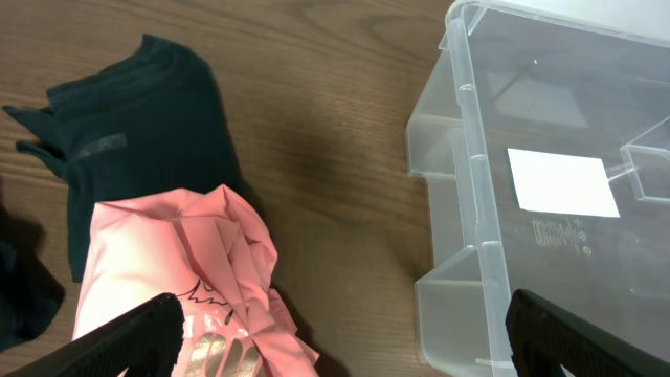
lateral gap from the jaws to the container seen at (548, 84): right by 19.7 cm
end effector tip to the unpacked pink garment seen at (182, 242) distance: 15.0 cm
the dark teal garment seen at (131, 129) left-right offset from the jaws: left by 16.2 cm
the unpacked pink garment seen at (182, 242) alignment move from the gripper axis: left by 9.6 cm, down by 5.0 cm
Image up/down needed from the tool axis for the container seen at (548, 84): up
